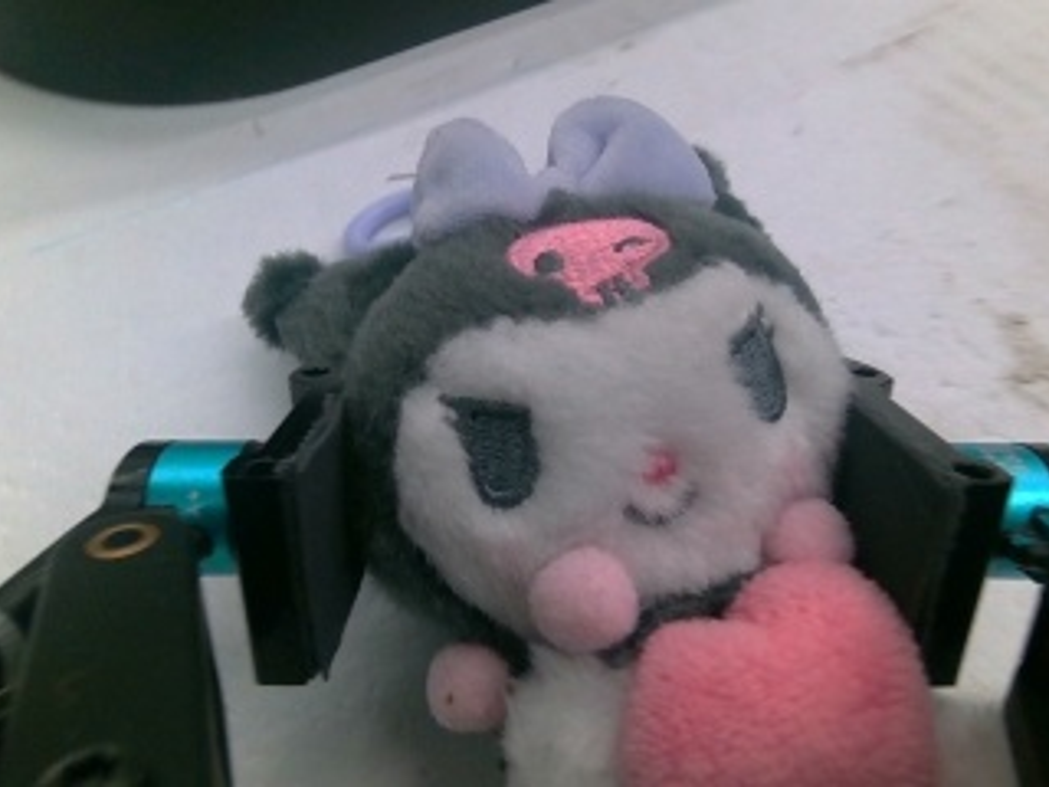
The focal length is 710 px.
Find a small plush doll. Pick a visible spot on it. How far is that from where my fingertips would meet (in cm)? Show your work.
Where the fingertips would meet: at (582, 433), depth ~ 11.2 cm
Small plush doll: at (578, 349), depth ~ 7.4 cm
Forward = object depth - fingertip depth = 7.4 - 11.2 = -3.8 cm
Right of the fingertips ~ -0.4 cm
Down from the fingertips ~ -1.1 cm
Distance = sqrt(forward**2 + right**2 + down**2) = sqrt((-3.8)**2 + (-0.4)**2 + (-1.1)**2) = 4.0 cm
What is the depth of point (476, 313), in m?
0.077
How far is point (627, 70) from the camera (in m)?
0.174
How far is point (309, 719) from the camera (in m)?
0.104
